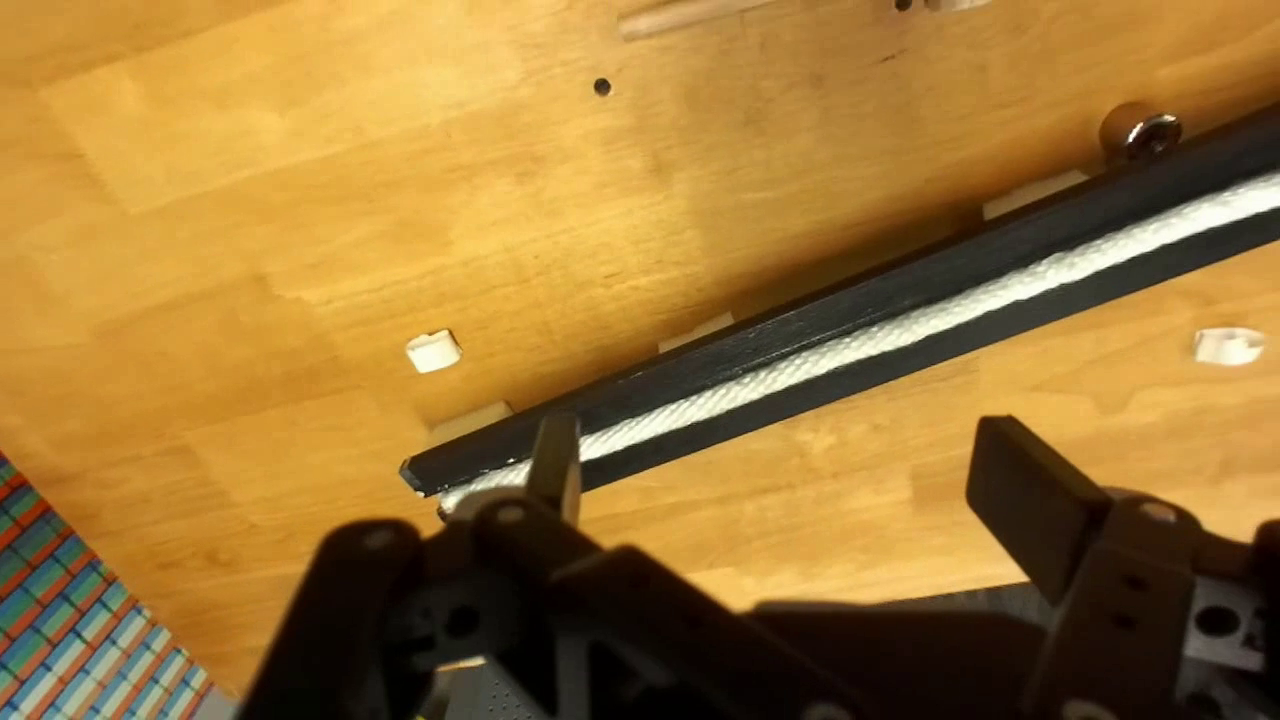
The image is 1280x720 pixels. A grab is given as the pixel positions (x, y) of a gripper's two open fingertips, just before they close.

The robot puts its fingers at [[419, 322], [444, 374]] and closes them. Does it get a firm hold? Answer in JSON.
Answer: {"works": true}

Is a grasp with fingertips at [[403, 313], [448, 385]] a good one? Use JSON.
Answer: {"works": true}

